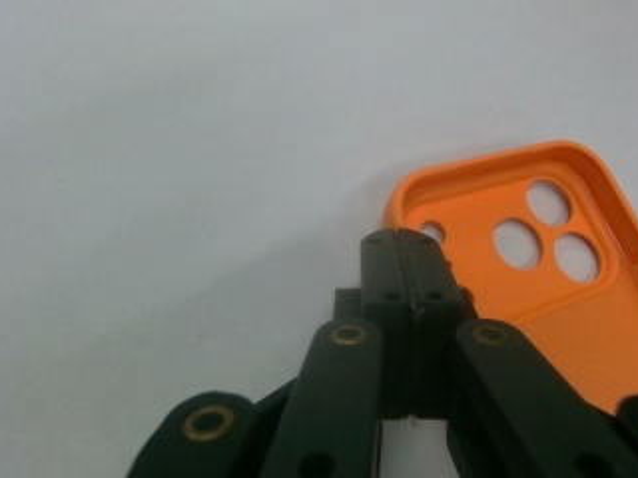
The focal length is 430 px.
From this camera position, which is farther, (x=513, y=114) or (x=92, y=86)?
(x=513, y=114)

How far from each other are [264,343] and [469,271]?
2.19 inches

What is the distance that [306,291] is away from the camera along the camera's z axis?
116mm

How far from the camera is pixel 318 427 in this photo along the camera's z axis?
52 millimetres

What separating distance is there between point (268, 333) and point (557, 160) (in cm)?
10.7

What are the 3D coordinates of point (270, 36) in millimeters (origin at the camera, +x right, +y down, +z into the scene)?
(-17, -70, 151)

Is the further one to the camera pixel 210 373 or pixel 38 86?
pixel 38 86

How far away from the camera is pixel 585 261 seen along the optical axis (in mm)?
122

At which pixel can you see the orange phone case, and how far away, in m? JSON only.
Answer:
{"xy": [569, 289], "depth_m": 0.113}

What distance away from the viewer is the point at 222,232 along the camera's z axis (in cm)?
12.0

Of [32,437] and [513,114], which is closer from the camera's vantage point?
[32,437]

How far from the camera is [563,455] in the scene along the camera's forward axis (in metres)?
0.045

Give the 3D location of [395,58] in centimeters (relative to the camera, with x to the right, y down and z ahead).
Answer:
(2.8, -6.6, 15.6)

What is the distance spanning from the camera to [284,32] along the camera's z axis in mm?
153

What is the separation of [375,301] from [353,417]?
2.5cm

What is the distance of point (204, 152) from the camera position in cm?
12.9

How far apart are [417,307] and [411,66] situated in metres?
0.113

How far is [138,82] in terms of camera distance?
0.135 meters
